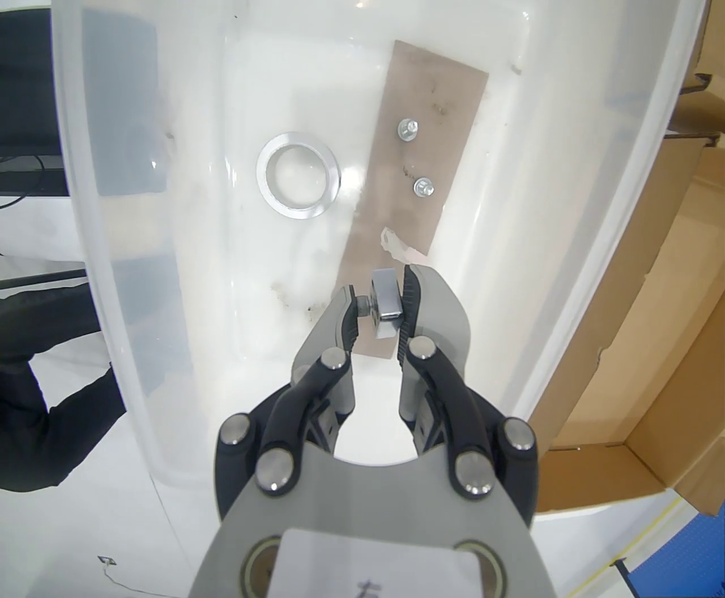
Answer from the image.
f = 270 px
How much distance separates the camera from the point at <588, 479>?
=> ~27.6 cm
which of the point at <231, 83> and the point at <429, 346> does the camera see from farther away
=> the point at <231, 83>
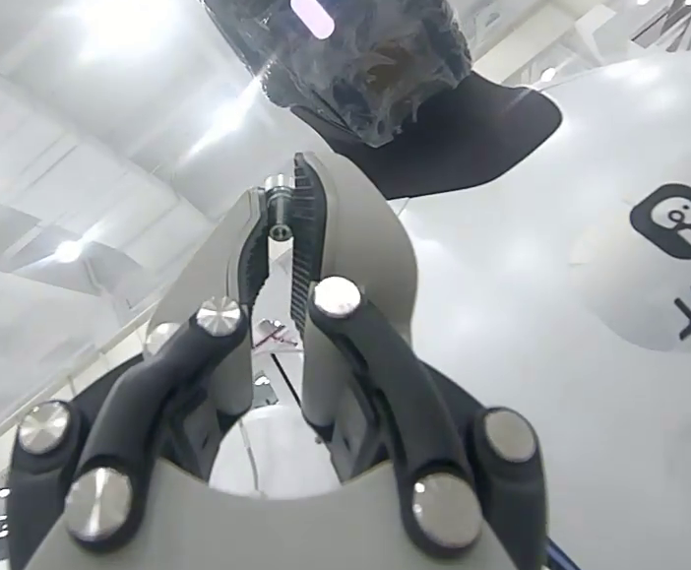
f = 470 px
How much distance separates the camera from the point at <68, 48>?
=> ~269.5 cm
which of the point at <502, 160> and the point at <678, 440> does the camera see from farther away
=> the point at <502, 160>
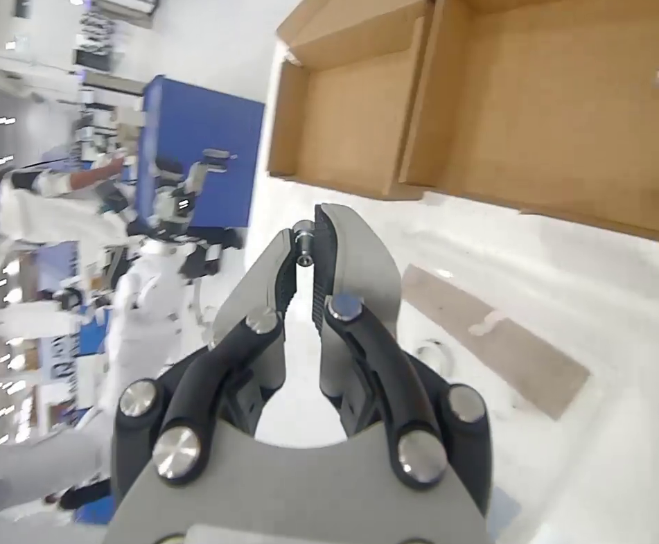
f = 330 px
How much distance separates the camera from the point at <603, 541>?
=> ~31.1 cm
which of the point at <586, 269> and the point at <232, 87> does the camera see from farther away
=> the point at <232, 87>
